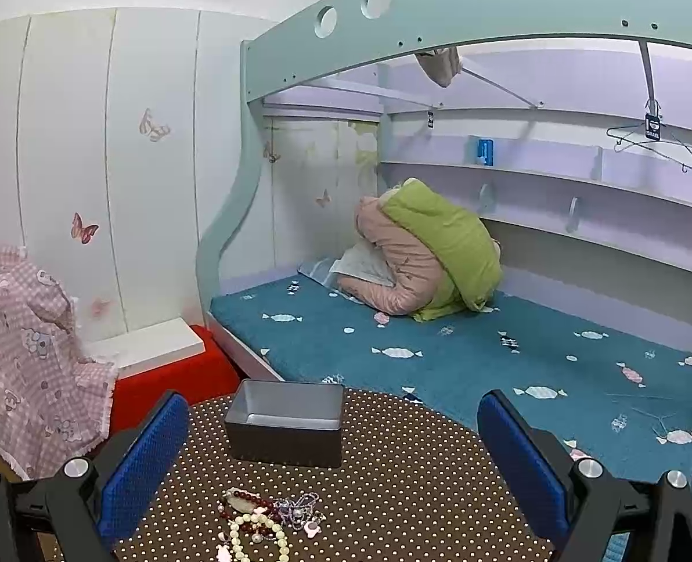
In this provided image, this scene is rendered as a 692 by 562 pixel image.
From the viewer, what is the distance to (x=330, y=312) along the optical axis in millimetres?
1519

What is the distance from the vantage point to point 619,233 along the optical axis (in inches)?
46.27

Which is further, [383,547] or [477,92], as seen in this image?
[477,92]

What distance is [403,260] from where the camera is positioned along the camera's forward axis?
1.439 m

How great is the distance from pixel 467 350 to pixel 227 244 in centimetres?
115.7

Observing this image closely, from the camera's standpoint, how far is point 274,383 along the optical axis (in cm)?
47.5

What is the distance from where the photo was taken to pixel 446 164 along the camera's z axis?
5.585 feet

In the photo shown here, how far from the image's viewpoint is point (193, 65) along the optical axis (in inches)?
50.27

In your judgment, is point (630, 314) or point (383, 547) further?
point (630, 314)

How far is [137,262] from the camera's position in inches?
53.69

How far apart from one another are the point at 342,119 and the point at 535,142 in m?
1.041

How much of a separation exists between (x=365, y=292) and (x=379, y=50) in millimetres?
1003

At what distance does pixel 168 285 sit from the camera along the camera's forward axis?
148.3 centimetres

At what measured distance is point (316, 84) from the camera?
1.262 meters

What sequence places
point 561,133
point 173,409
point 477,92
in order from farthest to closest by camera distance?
1. point 477,92
2. point 561,133
3. point 173,409

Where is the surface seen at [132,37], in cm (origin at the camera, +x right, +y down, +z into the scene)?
(-88.8, -104.6, 105.0)

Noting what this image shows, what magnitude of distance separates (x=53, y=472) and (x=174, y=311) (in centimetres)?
100.7

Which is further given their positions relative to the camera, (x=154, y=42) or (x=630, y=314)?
(x=630, y=314)

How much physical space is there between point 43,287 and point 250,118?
1.144m

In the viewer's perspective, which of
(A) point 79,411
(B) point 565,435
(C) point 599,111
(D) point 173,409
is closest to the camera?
(D) point 173,409

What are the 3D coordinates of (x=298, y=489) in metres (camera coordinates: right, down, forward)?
(-0.055, 0.248, 0.374)

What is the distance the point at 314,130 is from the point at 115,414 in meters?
1.628

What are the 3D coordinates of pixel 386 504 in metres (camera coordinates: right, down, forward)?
(0.049, 0.255, 0.352)
